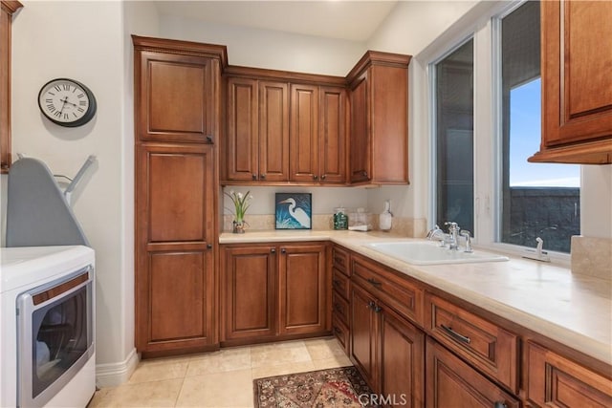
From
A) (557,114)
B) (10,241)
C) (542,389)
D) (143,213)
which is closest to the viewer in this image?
(542,389)

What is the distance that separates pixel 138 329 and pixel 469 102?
2.91 metres

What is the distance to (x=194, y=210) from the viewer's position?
223 cm

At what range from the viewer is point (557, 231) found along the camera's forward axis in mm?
1439

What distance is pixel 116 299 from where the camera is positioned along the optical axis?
6.35 feet

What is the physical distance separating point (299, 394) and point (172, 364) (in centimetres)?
102

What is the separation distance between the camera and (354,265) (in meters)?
2.04

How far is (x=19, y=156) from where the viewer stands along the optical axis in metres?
1.77

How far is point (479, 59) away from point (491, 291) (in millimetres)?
1612

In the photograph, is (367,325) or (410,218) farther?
(410,218)

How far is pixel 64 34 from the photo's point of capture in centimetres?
186

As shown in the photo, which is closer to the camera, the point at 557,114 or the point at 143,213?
the point at 557,114

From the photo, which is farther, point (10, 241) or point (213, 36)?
point (213, 36)

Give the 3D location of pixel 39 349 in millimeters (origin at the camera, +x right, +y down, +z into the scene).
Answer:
(-1182, 645, 1275)

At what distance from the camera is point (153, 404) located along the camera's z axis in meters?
1.74

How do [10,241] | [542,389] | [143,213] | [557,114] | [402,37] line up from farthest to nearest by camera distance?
[402,37], [143,213], [10,241], [557,114], [542,389]

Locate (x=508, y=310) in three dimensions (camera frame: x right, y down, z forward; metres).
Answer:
(0.57, 0.30, 0.81)

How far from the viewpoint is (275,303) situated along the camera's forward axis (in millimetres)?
2426

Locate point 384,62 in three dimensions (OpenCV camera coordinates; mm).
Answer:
(659, -1183, 2402)

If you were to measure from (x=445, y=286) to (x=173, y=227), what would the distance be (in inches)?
75.1

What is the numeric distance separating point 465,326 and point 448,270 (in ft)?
0.92

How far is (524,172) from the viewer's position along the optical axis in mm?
1628

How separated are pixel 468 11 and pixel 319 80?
135 centimetres
